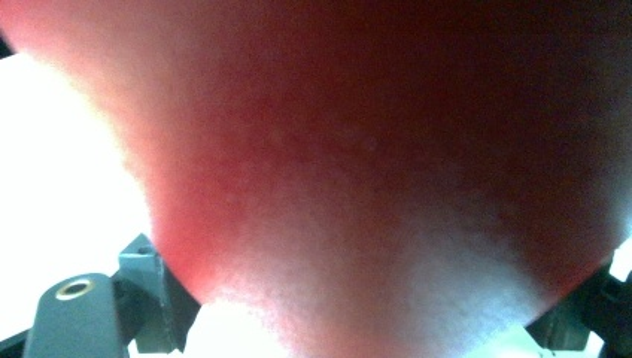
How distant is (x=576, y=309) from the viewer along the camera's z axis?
6.7 centimetres

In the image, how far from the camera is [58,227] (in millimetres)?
172
